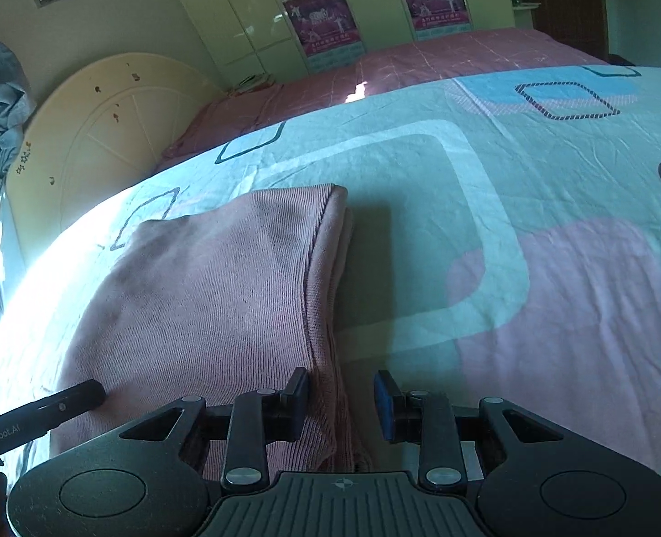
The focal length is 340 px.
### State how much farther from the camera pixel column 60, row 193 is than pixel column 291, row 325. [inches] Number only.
26.4

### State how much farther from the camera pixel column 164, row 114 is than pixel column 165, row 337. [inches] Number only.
48.9

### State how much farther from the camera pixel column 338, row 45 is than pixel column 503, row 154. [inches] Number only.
66.9

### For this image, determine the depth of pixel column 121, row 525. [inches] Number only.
1.4

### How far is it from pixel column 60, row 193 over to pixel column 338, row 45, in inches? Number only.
75.4

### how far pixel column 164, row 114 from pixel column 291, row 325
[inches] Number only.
67.2

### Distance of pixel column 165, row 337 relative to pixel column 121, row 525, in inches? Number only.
7.1

